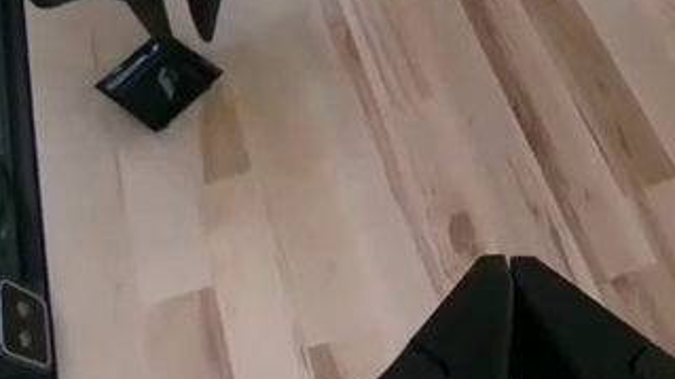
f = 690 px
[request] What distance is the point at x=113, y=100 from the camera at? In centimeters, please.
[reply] about 51.3 centimeters
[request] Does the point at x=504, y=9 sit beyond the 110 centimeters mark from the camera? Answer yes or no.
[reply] no
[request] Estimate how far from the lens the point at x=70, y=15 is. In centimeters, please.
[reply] about 55.5 centimeters
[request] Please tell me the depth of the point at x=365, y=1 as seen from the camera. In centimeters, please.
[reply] about 53.2 centimeters
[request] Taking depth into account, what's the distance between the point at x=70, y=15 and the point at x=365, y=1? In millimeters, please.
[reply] about 224 millimeters
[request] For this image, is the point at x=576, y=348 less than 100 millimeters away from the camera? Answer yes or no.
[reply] yes
